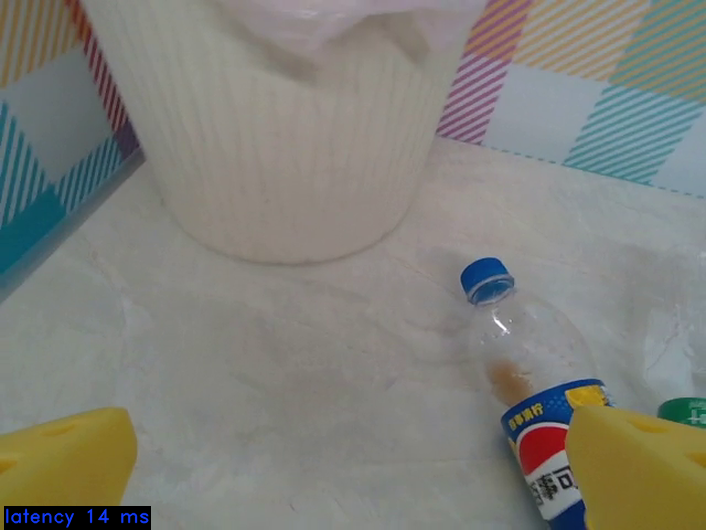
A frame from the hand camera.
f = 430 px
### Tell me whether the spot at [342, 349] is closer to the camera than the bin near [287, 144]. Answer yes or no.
No.

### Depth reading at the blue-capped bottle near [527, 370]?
25.3 centimeters.

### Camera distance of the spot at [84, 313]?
28.0 centimeters.

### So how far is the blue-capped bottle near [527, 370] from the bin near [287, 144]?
18.9 centimeters.

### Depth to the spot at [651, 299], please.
32.8 centimeters.

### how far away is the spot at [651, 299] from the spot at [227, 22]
34.4 centimeters.

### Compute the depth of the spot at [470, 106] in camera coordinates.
43.9 centimeters.

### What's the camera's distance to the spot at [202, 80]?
20.5 centimeters.

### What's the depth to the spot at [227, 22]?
18.0 centimeters.

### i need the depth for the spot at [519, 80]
40.8 centimeters.

